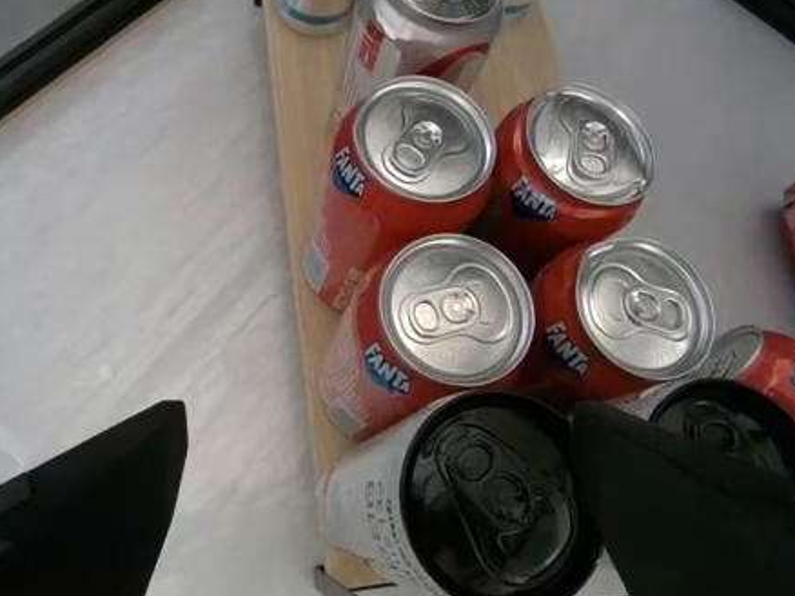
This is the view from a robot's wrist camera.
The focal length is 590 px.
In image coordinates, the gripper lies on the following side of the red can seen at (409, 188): left.
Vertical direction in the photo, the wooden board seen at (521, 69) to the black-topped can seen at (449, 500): down.
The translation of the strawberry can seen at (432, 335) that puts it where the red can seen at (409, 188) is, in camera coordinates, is 0.5 centimeters to the left, 5.2 centimeters up and 1.7 centimeters forward.
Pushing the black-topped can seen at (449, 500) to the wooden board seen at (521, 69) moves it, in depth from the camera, farther
